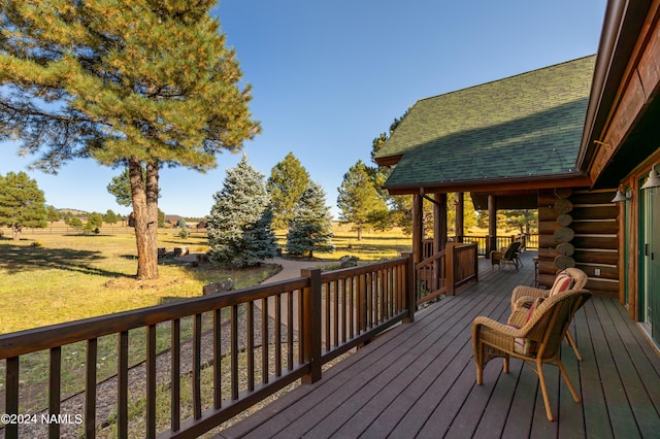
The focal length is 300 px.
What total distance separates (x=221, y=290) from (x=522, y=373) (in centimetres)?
621

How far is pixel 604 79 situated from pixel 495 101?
8.32m

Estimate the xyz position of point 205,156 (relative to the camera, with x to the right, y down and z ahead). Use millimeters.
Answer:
(-3750, -1914, 9148)

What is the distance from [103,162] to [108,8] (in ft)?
11.8

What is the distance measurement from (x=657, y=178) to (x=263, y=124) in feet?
35.4

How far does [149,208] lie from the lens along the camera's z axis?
9.52m

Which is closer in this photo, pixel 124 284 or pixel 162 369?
pixel 162 369

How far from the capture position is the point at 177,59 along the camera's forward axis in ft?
25.8

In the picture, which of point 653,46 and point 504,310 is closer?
point 653,46

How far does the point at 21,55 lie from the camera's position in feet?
25.2

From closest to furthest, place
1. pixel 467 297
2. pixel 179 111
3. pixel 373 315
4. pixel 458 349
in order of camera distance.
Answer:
pixel 458 349 < pixel 373 315 < pixel 467 297 < pixel 179 111

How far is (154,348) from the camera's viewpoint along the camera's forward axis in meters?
1.53

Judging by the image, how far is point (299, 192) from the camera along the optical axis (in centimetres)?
2578

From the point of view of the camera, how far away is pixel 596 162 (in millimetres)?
3621

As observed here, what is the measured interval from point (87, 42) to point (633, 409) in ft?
37.7

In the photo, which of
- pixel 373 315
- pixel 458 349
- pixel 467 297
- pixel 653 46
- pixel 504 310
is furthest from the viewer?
pixel 467 297

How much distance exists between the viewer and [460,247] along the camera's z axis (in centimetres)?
618

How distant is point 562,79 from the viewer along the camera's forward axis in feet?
26.7

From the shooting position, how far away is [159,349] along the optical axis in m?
4.54

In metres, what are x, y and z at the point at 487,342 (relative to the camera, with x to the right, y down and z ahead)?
(1.28, 1.00, 2.47)

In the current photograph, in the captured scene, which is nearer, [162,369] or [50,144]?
[162,369]

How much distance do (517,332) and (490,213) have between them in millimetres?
9768

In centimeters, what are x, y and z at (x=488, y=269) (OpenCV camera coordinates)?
(475, 150, 909)
